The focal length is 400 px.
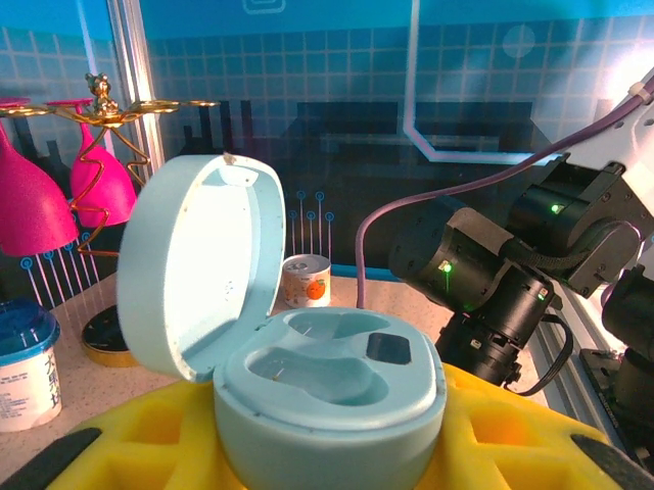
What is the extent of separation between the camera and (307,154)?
28.31 inches

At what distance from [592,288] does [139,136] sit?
0.765 meters

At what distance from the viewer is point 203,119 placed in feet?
2.451

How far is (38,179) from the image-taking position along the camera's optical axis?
45.9cm

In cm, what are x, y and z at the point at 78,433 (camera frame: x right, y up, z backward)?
(-4.2, -3.2, -6.6)

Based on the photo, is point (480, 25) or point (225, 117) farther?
point (225, 117)

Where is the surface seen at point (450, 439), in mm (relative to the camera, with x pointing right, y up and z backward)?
(21, -34, -68)

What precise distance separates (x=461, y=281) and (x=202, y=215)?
208 millimetres

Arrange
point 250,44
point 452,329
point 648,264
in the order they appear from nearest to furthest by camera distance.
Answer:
point 452,329 → point 648,264 → point 250,44

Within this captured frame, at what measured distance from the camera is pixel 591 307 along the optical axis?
1.951ft

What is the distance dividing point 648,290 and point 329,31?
55.7 centimetres

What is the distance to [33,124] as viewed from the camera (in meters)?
0.575

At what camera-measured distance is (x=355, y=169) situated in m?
0.707

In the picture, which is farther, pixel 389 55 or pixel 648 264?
pixel 389 55

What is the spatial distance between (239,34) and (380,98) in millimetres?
266

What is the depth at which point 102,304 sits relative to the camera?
2.081 feet

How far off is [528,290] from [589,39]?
481 millimetres

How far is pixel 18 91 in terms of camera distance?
1.809 ft

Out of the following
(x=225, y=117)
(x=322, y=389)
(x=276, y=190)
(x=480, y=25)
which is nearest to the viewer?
(x=322, y=389)

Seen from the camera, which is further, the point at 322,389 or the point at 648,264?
the point at 648,264

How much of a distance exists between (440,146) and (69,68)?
0.606 meters

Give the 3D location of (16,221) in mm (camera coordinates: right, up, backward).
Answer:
(-353, 27, -448)

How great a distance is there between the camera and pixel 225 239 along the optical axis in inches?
4.58
